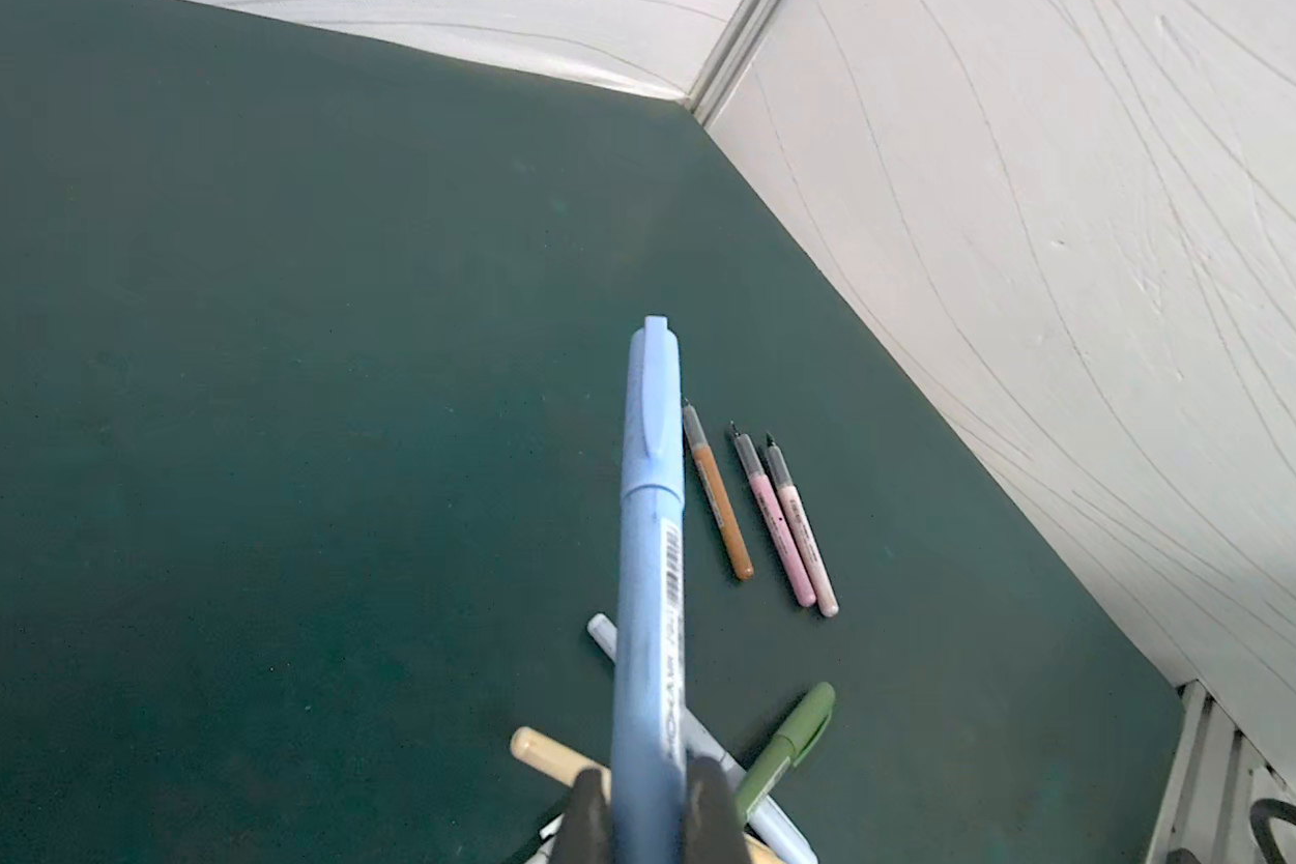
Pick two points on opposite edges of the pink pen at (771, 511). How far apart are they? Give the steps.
Physical size ≈ 11.4 cm
Opposite edges: (738, 430), (810, 605)
Size in pixels = √((810 − 738)² + (605 − 430)²) = 189 px
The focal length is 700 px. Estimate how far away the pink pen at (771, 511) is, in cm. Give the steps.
Distance = focal length × physical size / size in pixels = 700 × 11.4 / 189 = 42.2 cm
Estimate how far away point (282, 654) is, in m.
0.254
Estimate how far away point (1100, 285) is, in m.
0.596
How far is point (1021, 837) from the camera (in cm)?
38.5
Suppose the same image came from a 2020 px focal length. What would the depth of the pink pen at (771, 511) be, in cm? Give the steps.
Distance = focal length × physical size / size in pixels = 2020 × 11.4 / 189 = 121.8 cm
